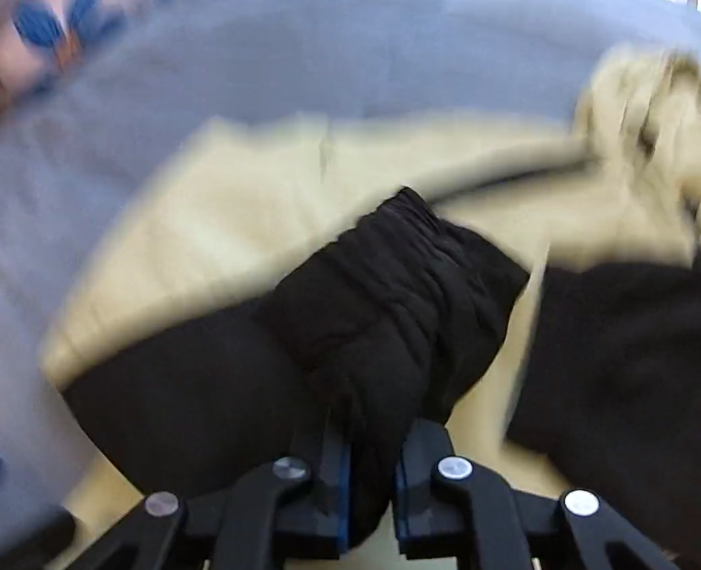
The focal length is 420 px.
Q: If I'm looking through this camera, how far away is the surface at 17,194? Answer in a sentence.
A: I'd say 31 centimetres.
Q: is the surface at 36,303 behind the surface at 668,411 depth-wise
True or false?
A: True.
Q: What's the z-distance of the surface at 214,393 from the camera? Tell me briefly.
A: Maybe 15 centimetres.
Q: The surface at 588,410 or the surface at 29,197: which one is nearer the camera? Tell me briefly.
A: Should be the surface at 588,410.
Q: What's the distance to the surface at 539,432 from the camera position? Tell me briefly.
A: Somewhere near 17 centimetres.
